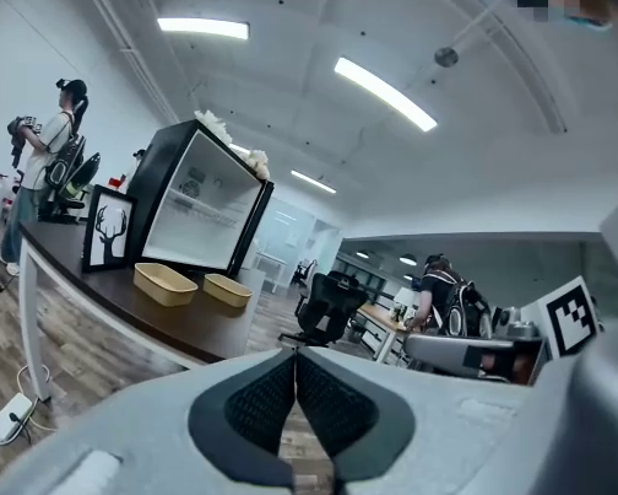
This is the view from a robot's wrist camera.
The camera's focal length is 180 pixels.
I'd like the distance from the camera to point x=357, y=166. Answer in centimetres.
The depth is 426.8 cm.
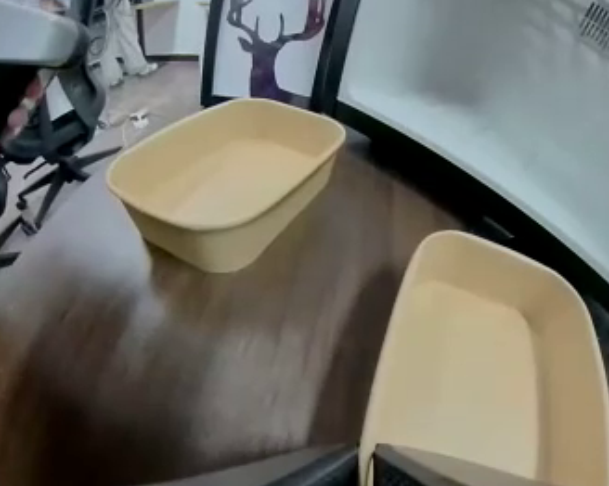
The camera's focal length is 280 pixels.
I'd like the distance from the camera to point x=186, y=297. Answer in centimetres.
The depth is 16.9 cm.
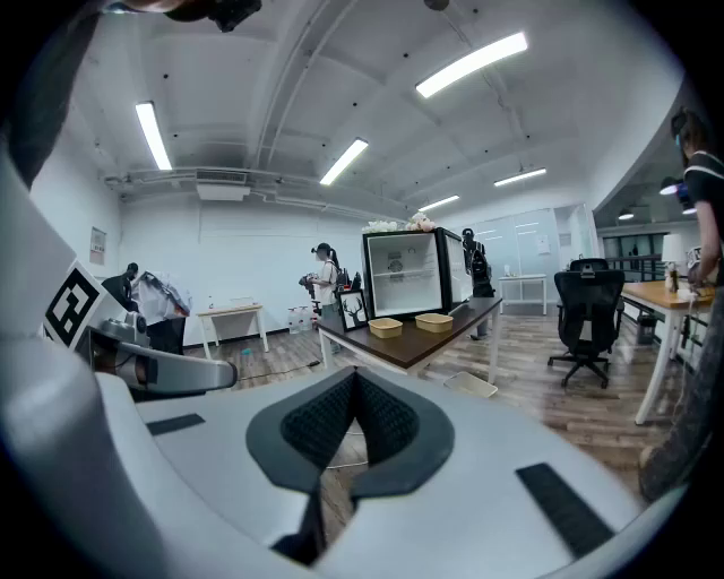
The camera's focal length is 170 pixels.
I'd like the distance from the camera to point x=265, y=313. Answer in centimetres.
The depth is 341.2 cm.
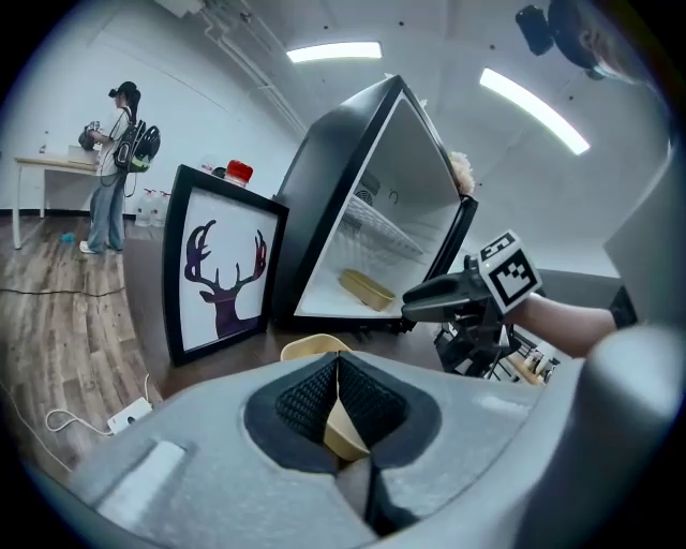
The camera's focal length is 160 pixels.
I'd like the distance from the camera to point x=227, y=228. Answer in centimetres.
The depth is 15.4 cm.
